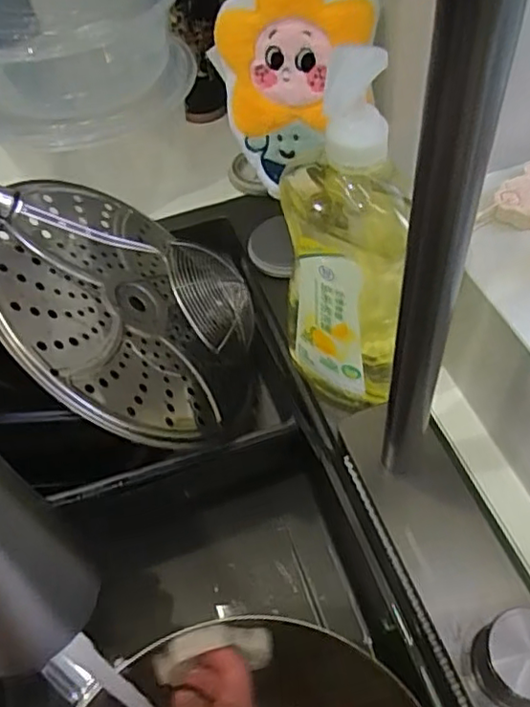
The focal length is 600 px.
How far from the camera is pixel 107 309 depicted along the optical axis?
1.673 ft

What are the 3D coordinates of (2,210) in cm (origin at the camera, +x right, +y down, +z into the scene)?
(-20.3, -11.0, 47.2)

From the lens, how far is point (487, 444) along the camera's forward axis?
1.529ft

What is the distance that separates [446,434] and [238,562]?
28.0 cm

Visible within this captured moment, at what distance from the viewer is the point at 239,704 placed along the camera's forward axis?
42.3cm

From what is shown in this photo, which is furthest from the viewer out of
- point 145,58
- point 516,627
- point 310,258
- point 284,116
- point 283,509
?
point 283,509

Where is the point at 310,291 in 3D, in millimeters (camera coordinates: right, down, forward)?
(33, -44, 428)

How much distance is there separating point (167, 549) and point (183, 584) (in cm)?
4.1

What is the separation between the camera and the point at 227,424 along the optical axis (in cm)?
54.4

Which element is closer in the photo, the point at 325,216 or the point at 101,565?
the point at 325,216

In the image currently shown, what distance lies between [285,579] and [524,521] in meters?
0.28

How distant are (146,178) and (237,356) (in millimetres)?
239

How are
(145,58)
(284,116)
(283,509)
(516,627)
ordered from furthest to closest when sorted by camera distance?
1. (283,509)
2. (145,58)
3. (284,116)
4. (516,627)

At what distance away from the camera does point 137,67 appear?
1.980 feet

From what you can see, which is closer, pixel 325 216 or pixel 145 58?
pixel 325 216

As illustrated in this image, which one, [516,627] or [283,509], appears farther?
[283,509]

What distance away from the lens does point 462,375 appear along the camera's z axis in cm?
49.5

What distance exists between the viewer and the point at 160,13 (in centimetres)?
52.7

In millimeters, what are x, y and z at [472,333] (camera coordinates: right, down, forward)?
(159, -16, 459)

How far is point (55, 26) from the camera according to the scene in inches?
19.07

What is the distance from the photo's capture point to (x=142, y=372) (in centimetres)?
49.3

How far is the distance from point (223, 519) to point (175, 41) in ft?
1.66

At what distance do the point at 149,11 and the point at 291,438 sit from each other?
39.3cm
